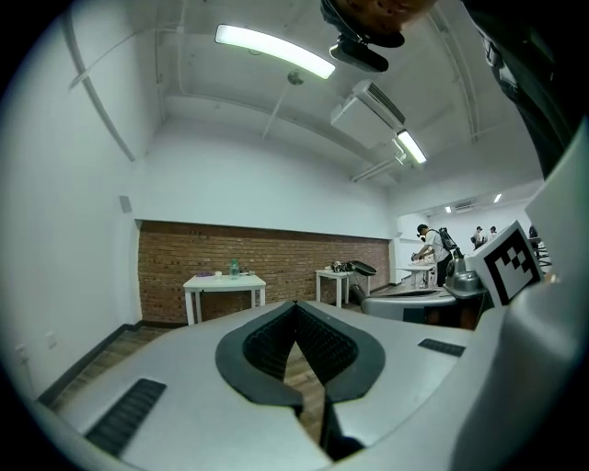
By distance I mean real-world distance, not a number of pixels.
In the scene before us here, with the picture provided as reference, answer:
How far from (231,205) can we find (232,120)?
1535mm

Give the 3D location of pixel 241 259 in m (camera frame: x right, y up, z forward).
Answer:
(-0.771, -0.370, 1.925)

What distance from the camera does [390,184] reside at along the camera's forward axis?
3892 millimetres

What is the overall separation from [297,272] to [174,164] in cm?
254.1

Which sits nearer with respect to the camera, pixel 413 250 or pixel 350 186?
pixel 350 186

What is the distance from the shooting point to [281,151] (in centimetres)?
234.2

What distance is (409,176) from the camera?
11.129 feet

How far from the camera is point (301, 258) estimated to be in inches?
94.28

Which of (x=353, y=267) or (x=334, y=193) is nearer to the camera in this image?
(x=353, y=267)

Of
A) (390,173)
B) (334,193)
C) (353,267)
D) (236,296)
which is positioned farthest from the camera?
(390,173)

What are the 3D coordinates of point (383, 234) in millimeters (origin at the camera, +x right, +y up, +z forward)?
(2526, 7, 3599)

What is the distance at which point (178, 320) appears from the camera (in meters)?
1.395

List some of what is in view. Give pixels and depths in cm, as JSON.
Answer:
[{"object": "green bottle", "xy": [234, 268], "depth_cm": 153.2}]

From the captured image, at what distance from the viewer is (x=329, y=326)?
0.066 meters

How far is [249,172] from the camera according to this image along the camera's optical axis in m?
2.013

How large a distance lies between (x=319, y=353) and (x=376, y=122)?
99.18 inches

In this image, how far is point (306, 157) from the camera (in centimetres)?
259.7

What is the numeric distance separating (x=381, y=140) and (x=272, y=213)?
219.4 cm
